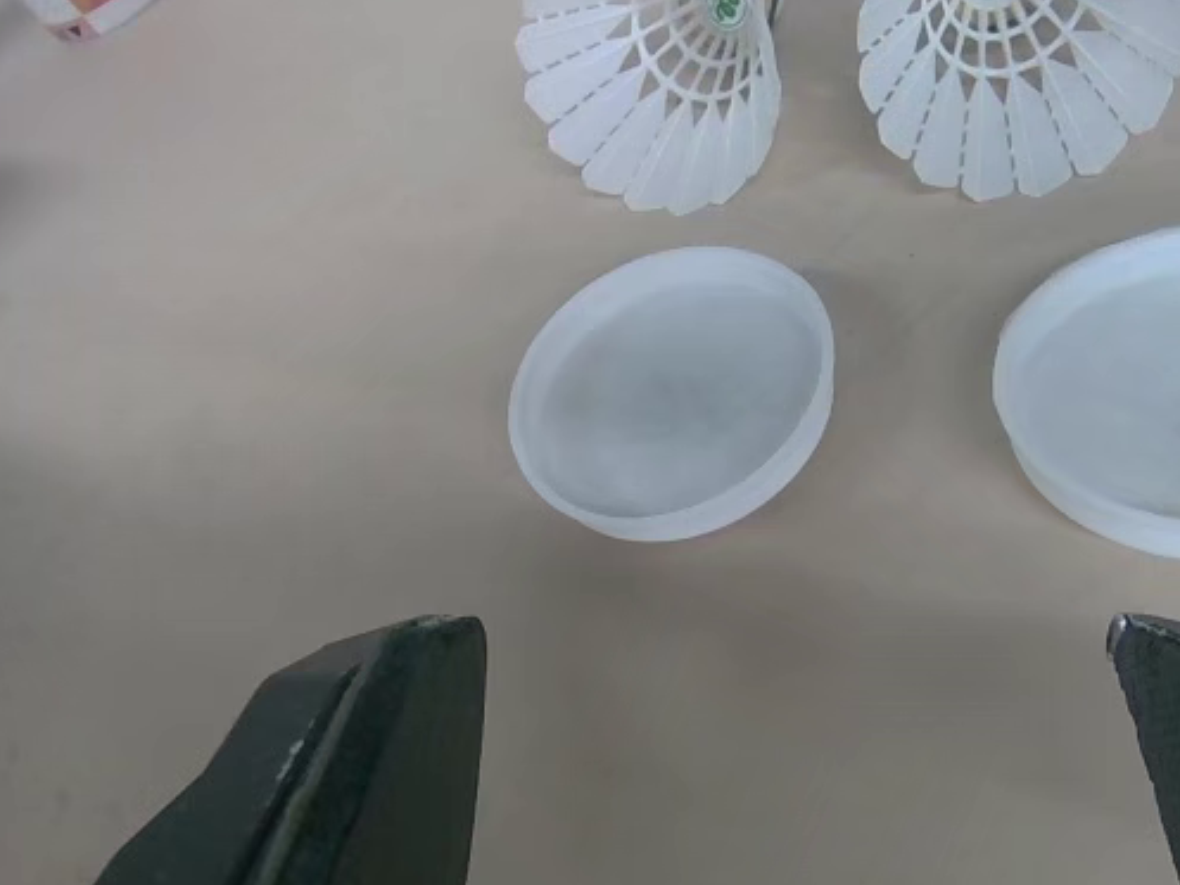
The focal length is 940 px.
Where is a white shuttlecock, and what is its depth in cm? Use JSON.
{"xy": [1010, 88], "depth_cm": 19.4}
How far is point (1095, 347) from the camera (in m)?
0.15
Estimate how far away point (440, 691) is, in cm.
8.2
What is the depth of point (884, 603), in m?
0.14
